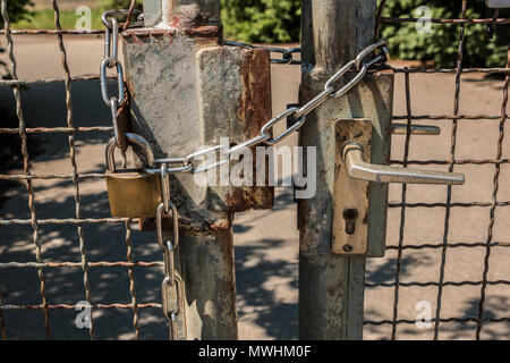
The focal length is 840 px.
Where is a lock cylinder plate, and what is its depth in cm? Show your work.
Position in the image: (350, 193)
Edge pixels: (349, 254), (351, 119)
Span in pixels = √((351 - 349)² + (254 - 119)²) = 135 px
Physical span ≈ 16.7 cm
Distance = focal length × physical span / span in pixels = 840 × 16.7 / 135 = 103.9 cm
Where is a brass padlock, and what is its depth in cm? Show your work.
Position in the image: (133, 184)
Edge pixels: (126, 134), (136, 217)
Span in pixels = √((136 - 126)² + (217 - 134)²) = 84 px
Physical span ≈ 9.8 cm
Distance = focal length × physical span / span in pixels = 840 × 9.8 / 84 = 98.0 cm
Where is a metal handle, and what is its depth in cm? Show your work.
Position in the image: (392, 171)
Edge pixels: (343, 161), (462, 183)
Span in pixels = √((462 - 343)² + (183 - 161)²) = 121 px
Physical span ≈ 13.9 cm
Distance = focal length × physical span / span in pixels = 840 × 13.9 / 121 = 96.5 cm
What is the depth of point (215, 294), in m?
1.06
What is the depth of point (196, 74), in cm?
97.3
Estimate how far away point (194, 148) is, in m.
1.00
